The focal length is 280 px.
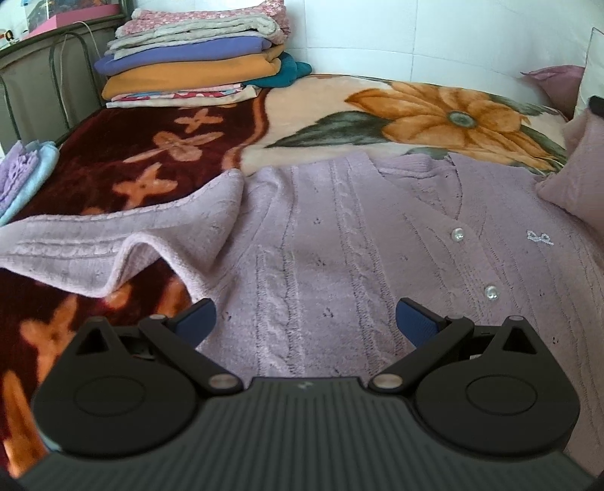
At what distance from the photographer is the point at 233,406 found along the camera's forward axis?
50 mm

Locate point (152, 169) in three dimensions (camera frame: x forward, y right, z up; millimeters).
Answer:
(364, -227, 93)

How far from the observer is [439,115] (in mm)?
537

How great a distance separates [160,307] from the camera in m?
0.202

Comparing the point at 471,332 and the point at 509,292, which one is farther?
the point at 509,292

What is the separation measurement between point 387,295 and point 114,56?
76.3 cm

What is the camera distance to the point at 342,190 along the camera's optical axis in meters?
0.308

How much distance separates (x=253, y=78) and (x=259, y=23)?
13.1 cm

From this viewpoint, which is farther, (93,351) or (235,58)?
(235,58)

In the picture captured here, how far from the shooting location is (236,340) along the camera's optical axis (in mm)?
183

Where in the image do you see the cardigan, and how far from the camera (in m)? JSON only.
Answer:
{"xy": [339, 241], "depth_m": 0.252}

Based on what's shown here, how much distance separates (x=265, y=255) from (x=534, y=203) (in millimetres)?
342

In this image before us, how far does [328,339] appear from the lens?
0.184m

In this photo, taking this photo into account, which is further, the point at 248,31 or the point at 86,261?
the point at 248,31

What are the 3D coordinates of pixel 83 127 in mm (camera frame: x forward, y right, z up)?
(435, -482, 228)

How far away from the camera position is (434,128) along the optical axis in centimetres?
50.4

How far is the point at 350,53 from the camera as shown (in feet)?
2.359

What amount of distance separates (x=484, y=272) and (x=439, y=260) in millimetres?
45
